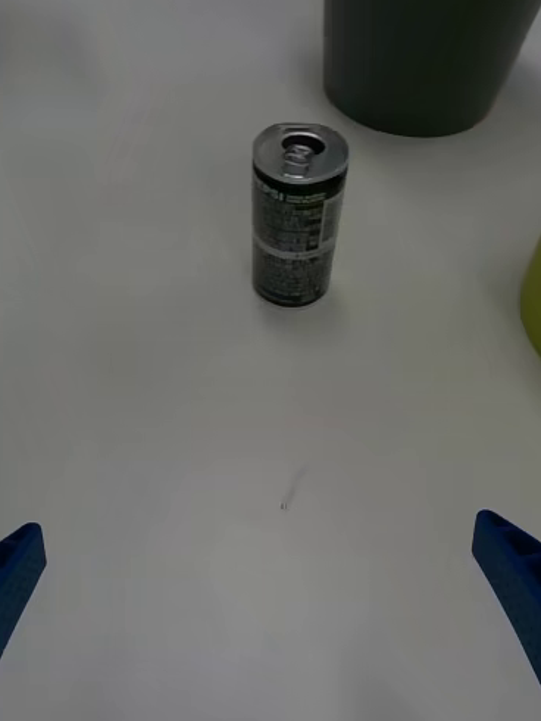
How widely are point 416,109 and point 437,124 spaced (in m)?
0.024

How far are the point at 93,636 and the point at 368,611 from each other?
12.6 cm

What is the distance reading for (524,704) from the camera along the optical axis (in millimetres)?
253

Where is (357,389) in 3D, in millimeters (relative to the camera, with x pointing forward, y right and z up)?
(343, 51, -17)

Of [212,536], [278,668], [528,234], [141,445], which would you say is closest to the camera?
[278,668]

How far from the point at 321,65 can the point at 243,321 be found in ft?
1.049

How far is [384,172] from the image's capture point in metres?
0.462

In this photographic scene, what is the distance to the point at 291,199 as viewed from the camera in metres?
0.301

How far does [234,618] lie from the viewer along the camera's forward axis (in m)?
0.261

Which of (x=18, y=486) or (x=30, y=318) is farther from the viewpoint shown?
(x=30, y=318)

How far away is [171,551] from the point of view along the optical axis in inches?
10.84

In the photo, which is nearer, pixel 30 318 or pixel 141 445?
pixel 141 445

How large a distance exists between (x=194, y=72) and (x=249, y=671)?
49.3 cm

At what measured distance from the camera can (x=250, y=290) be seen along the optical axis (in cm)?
38.1

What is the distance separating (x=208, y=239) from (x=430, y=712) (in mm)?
307

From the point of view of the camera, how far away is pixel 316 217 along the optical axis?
12.31 inches

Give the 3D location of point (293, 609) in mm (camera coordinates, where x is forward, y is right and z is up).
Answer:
(266, 11, -116)

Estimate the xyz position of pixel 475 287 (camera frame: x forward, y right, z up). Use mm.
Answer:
(395, 139, 49)

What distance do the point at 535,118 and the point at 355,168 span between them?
179mm

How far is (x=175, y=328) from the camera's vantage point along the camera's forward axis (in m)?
0.356

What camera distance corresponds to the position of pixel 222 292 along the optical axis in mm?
377

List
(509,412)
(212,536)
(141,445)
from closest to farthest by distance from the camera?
(212,536) → (141,445) → (509,412)
